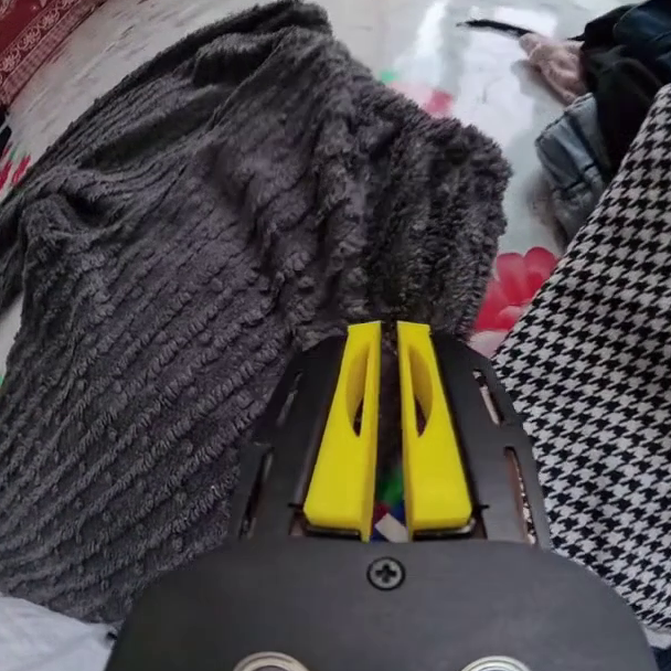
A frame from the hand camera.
depth from camera for pixel column 401, row 73
In m, please. Leave out the unit. 0.320
Which one is farther, camera-wise: pixel column 530, row 341 or pixel column 114, row 251? pixel column 114, row 251
What distance is there between pixel column 523, row 330 and pixel column 132, row 198? In m, please. Leave out the unit. 0.426
Pixel column 132, row 198 — depth? In m, please. Leave out the unit. 0.305
